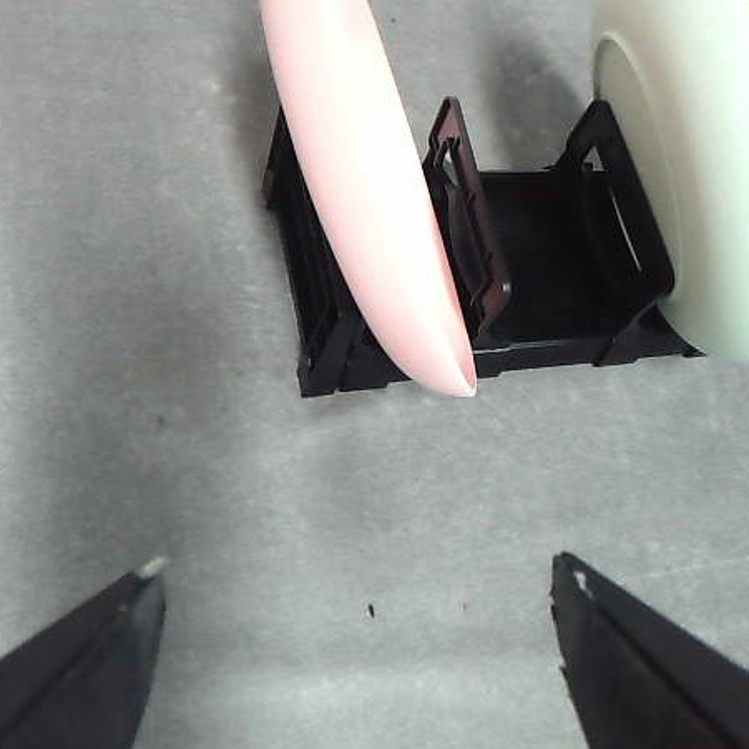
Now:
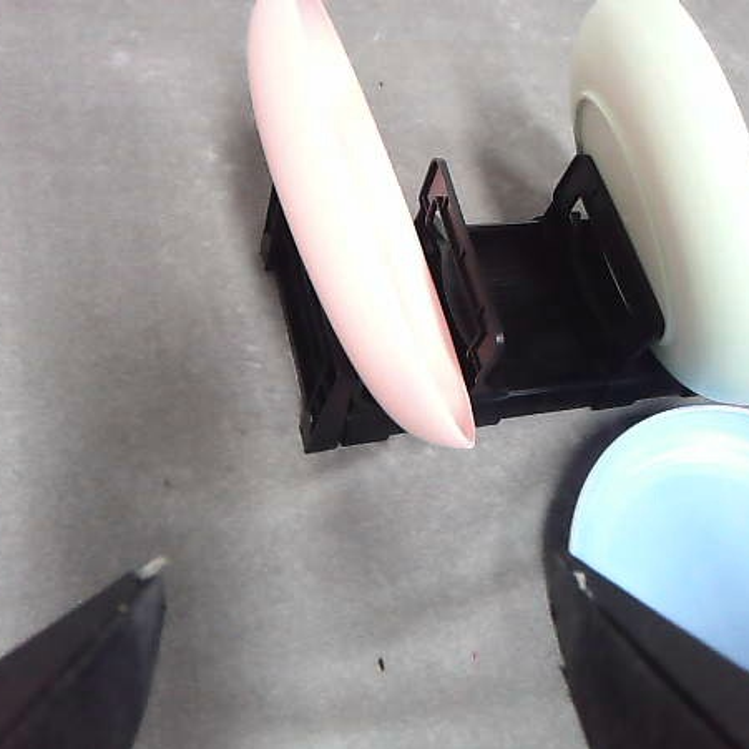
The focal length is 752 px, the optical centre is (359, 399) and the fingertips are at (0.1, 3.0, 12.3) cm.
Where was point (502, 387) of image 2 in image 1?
[505, 339]
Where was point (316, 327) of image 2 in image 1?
[318, 268]
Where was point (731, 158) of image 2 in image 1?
out of view
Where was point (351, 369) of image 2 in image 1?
[355, 310]
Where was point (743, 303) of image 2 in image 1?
out of view
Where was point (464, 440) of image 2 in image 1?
[466, 388]
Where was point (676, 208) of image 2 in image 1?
[697, 156]
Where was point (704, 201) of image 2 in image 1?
[727, 150]
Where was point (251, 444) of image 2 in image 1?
[247, 386]
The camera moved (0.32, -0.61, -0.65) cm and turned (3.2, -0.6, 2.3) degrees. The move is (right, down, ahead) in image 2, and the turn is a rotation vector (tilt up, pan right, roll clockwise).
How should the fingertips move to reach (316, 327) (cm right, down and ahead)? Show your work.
Same point in image 1: (318, 268)
Lens distortion: small, but the point shifts too little to triangulate reliably
Estimated depth ≈ 32.7 cm
Right of the camera = (x - centre x) · depth / focal length = (316 - 359) · 32.7 / 752 = -1.9 cm
Down from the camera = (y - centre y) · depth / focal length = (327 - 399) · 32.7 / 752 = -3.1 cm
From the fingertips = (right, down, depth) - fingertips = (-1.9, -3.1, 32.7) - (0.1, 3.0, 12.3) = (-2.0, -6.1, 20.4) cm
Between the fingers? no
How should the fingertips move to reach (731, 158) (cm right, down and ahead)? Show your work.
Same point in image 1: out of view, so can't triangulate
Estimated depth ≈ 26.5 cm
Right of the camera = (x - centre x) · depth / focal length = (731 - 359) · 26.5 / 752 = 13.1 cm
Down from the camera = (y - centre y) · depth / focal length = (158 - 399) · 26.5 / 752 = -8.5 cm
From the fingertips = (right, down, depth) - fingertips = (13.1, -8.5, 26.5) - (0.1, 3.0, 12.3) = (13.0, -11.5, 14.2) cm
Between the fingers? no
